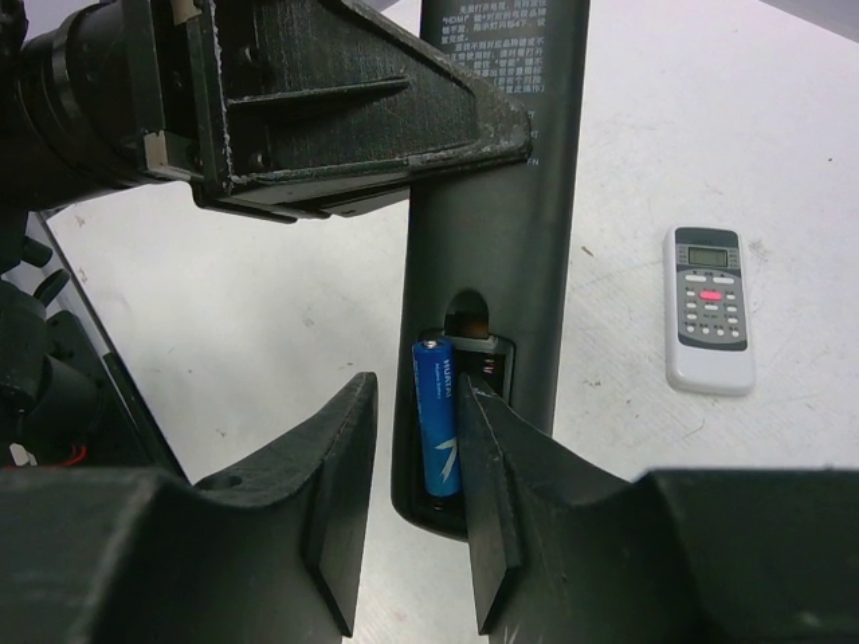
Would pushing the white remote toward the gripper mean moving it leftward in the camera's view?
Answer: yes
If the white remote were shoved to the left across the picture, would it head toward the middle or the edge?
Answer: the middle
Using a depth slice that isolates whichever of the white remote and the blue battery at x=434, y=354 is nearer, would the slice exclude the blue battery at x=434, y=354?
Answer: no
